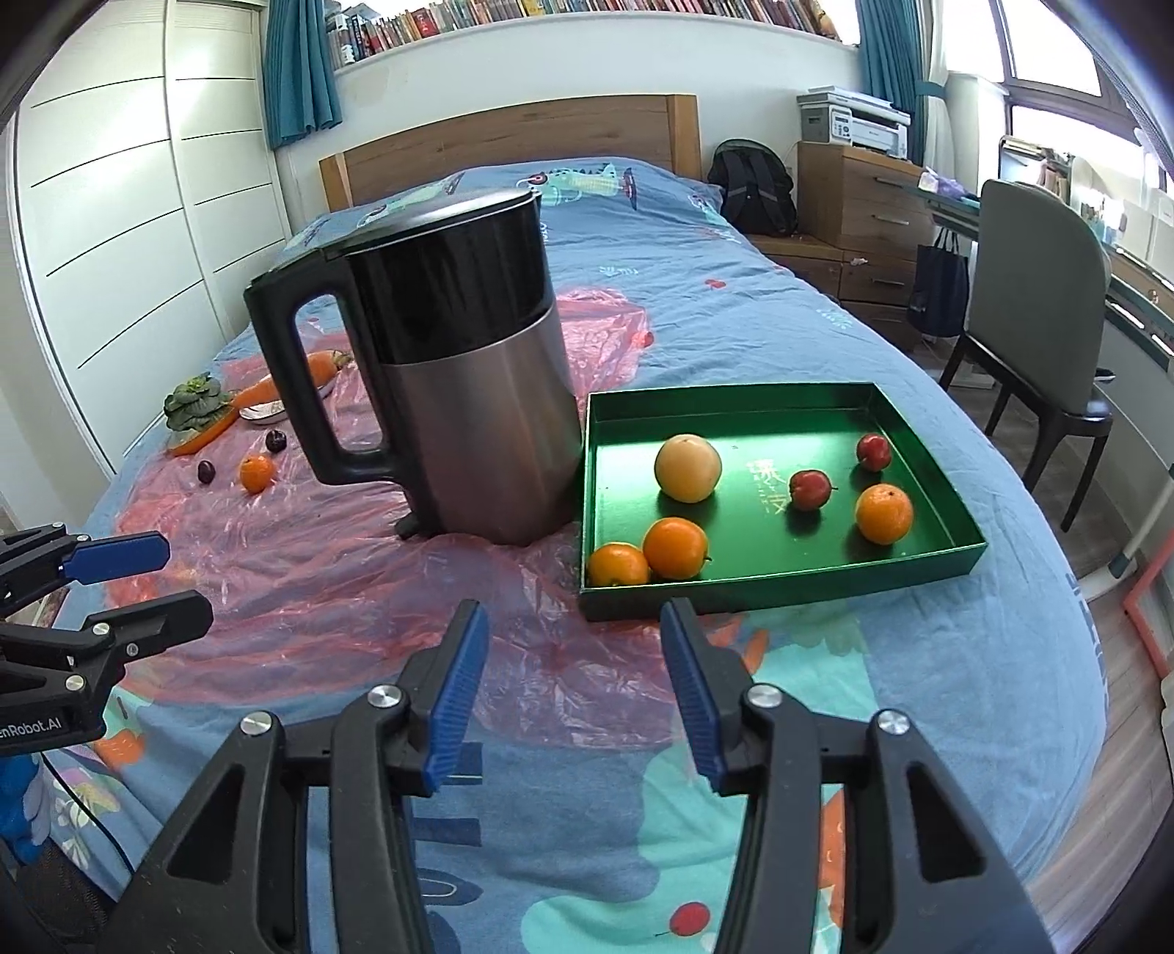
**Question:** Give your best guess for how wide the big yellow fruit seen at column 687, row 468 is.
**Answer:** approx. 0.049 m

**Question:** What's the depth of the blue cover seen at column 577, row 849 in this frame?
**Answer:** approx. 0.171 m

